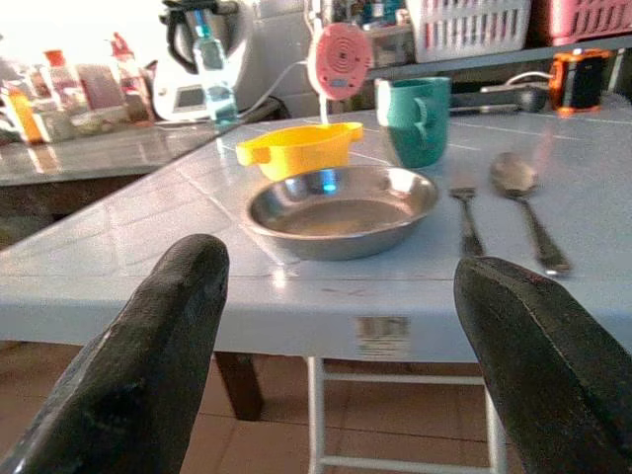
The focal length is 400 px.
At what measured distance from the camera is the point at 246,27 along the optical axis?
1.111 m

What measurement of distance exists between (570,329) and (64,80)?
5.023ft

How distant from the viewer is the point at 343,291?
273 millimetres

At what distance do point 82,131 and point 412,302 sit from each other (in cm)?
128.3

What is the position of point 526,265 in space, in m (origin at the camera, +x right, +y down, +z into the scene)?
(0.141, 0.021, 0.271)

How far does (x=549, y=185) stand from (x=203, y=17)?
958 millimetres

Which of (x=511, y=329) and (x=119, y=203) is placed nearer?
(x=511, y=329)

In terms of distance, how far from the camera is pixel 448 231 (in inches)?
12.86

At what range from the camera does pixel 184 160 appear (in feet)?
2.356

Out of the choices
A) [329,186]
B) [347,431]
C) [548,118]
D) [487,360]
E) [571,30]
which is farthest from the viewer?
[347,431]

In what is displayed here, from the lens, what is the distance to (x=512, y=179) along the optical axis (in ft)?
1.230

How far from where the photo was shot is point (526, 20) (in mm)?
808

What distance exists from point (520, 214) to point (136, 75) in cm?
127.6

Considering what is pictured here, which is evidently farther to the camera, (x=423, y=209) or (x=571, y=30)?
(x=571, y=30)

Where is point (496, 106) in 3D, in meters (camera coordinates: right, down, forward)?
(0.312, -0.227, 0.704)

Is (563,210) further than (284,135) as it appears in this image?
No

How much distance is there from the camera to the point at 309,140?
497 mm

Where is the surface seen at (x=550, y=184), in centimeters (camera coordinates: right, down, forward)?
(22.7, -5.0, 39.2)

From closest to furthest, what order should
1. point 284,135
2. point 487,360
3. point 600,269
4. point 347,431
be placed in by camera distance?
point 487,360 → point 600,269 → point 284,135 → point 347,431

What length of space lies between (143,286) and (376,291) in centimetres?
21.0

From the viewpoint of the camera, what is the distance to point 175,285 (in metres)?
0.074

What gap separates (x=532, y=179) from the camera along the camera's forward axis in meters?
0.368

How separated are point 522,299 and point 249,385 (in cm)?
105.5
